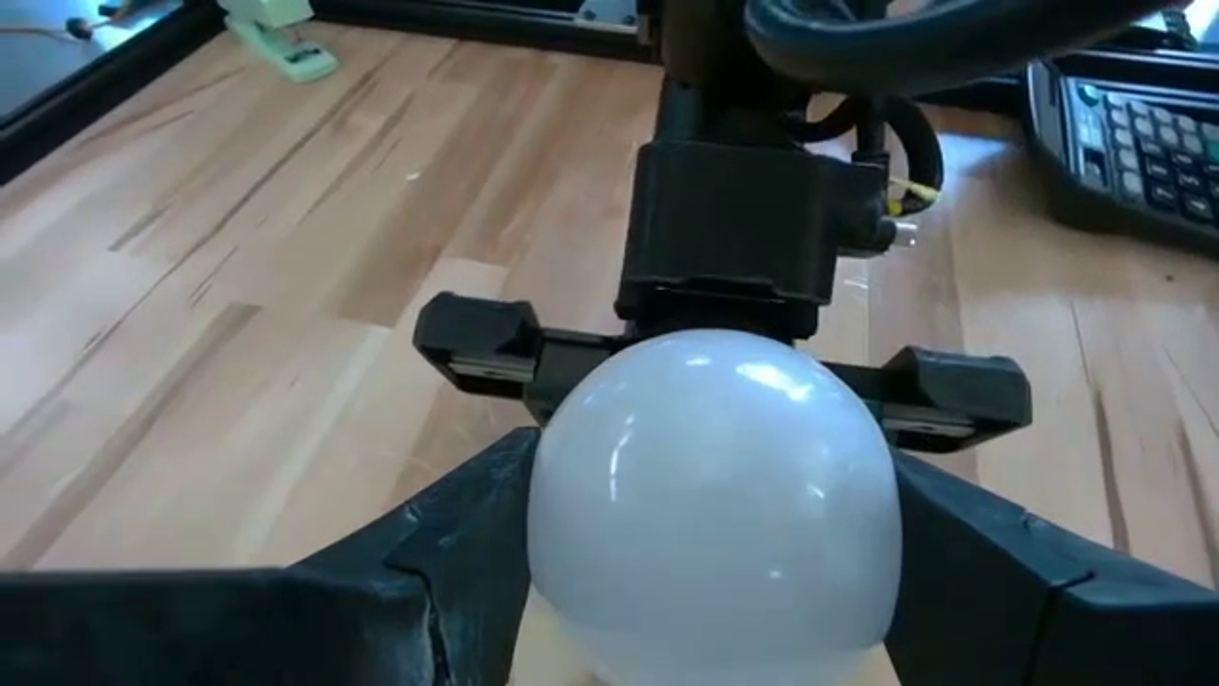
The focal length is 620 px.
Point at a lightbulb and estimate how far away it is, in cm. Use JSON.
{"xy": [711, 500], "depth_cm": 7.6}
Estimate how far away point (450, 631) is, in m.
0.064
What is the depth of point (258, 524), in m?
0.233
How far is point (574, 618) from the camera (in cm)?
8.2
